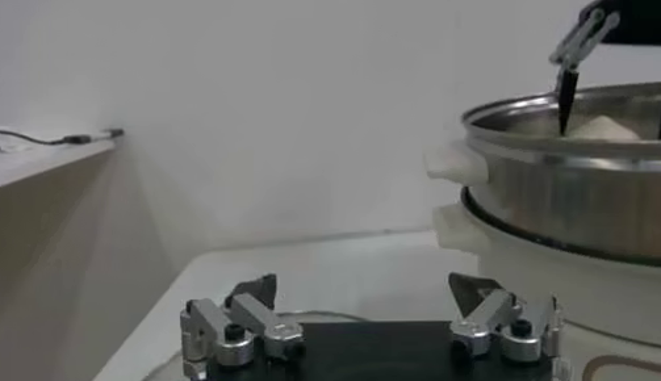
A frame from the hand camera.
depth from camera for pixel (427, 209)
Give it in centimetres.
Depth: 70.4 cm.

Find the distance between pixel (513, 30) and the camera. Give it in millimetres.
Approximately 616 mm.

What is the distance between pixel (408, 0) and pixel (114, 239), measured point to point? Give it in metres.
It comes to 0.625 m.

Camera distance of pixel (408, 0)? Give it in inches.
24.3 in.

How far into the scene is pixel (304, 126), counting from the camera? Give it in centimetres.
The camera is 68.2 cm from pixel (304, 126).

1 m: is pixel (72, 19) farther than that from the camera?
No

